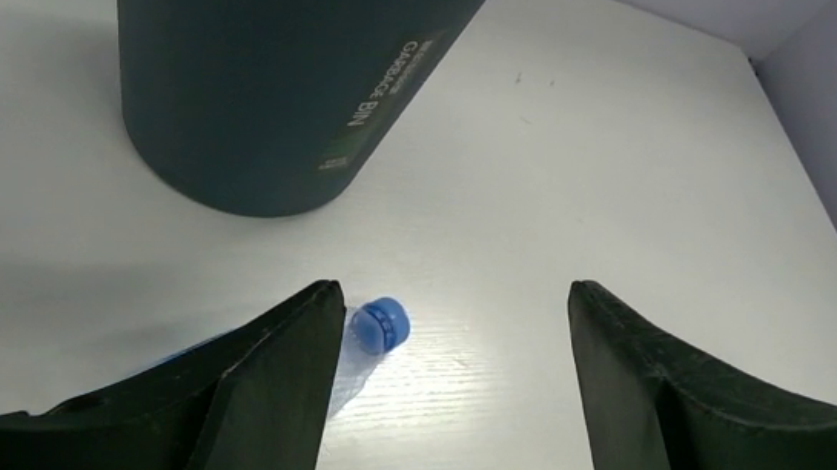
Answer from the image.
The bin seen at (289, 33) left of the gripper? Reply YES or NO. YES.
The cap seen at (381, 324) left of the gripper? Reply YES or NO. YES.
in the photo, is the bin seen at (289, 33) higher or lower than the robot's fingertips Higher.
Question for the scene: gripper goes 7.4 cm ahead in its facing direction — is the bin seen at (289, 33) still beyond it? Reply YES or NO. YES.
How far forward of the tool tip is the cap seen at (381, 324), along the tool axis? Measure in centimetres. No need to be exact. ~9 cm.
